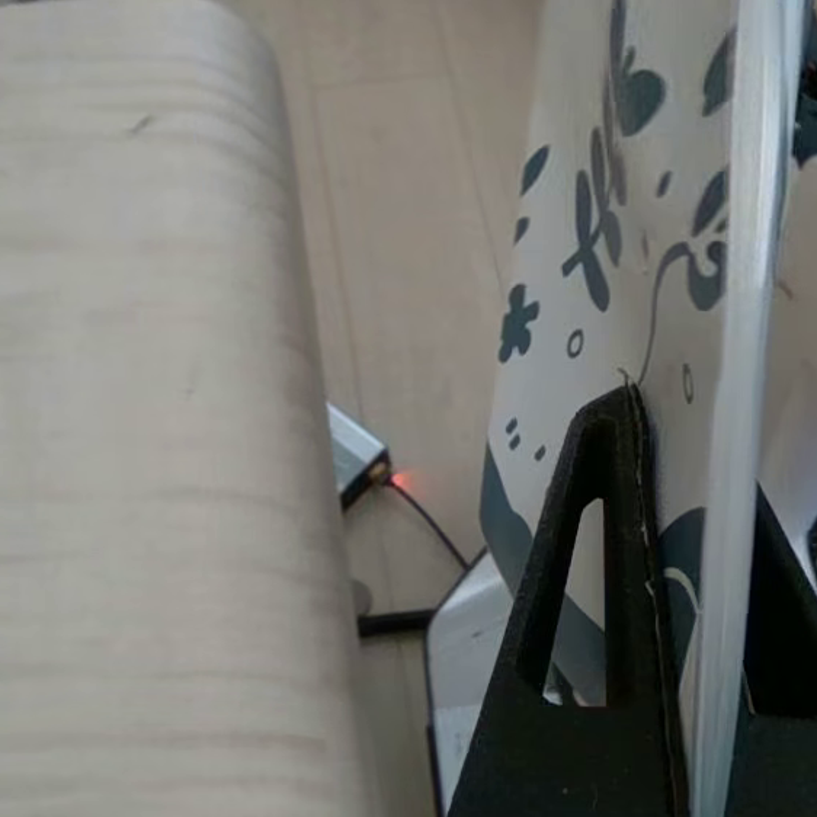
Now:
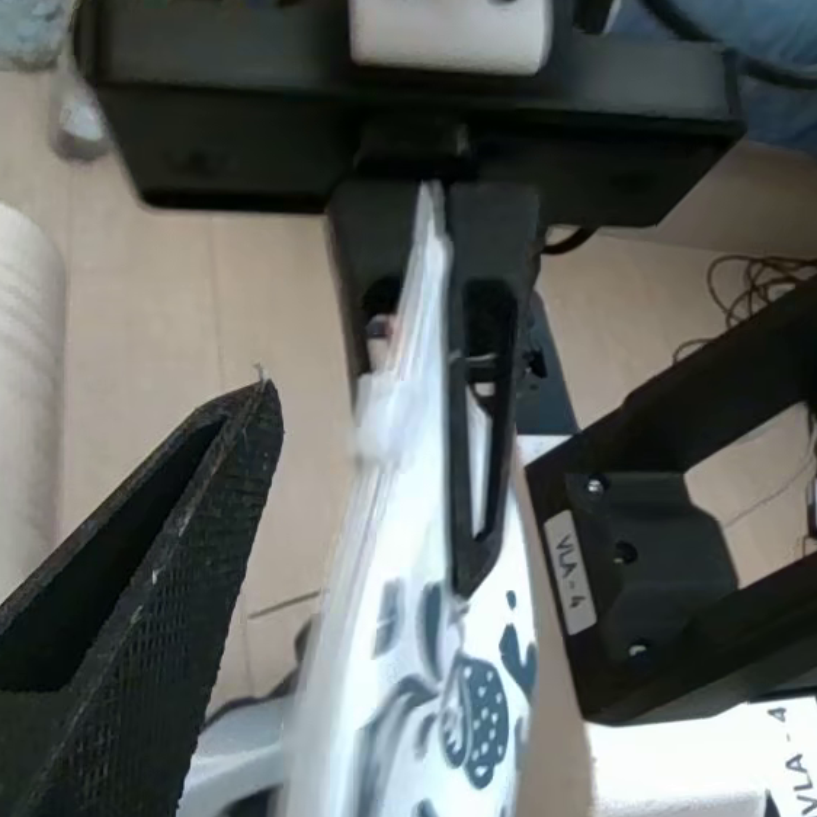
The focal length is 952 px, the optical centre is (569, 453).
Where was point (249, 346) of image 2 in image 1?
[496, 135]
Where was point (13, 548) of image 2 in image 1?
[272, 372]
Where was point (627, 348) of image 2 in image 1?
out of view
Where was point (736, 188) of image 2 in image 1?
out of view
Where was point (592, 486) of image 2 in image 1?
out of view
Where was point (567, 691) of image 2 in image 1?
out of view
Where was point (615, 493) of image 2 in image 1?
out of view
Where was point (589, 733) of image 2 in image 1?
out of view
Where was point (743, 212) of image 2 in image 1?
out of view
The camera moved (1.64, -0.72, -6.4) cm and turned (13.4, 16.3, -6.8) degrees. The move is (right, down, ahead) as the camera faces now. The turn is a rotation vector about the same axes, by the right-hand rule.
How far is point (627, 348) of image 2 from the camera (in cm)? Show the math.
In image 1: out of view, so can't triangulate
Depth by eye ≈ 169.5 cm
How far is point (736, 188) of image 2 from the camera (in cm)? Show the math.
In image 1: out of view, so can't triangulate
Depth by eye ≈ 180.4 cm
